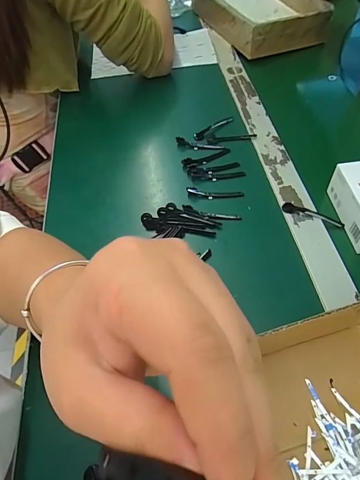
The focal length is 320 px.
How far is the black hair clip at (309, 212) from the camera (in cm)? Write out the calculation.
Endpoints: (281, 206), (343, 224)
Physical span ≈ 7.9 cm
Span in the image = √((343 - 281)² + (224 - 206)²) = 65 px
Distance from the camera = focal length · physical span / span in the image = 320 · 7.9 / 65 = 38.9 cm
